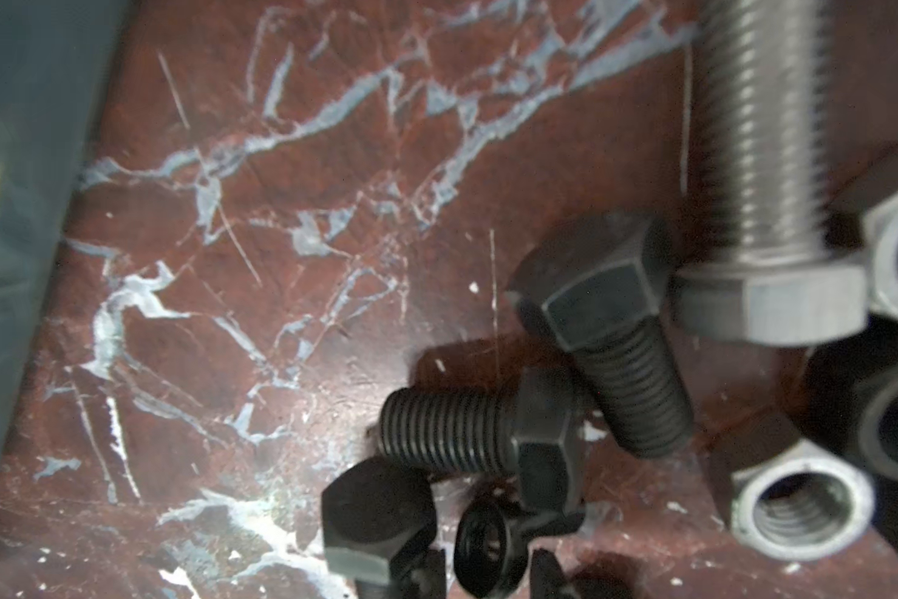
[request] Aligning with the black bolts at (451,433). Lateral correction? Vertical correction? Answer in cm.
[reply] Just 0.5 centimeters left and 3.6 centimeters up.
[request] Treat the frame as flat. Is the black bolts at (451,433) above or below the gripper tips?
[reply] In the frame, the black bolts at (451,433) is above the gripper tips.
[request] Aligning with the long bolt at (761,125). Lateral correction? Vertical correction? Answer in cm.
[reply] Just 3.9 centimeters right and 8.6 centimeters up.
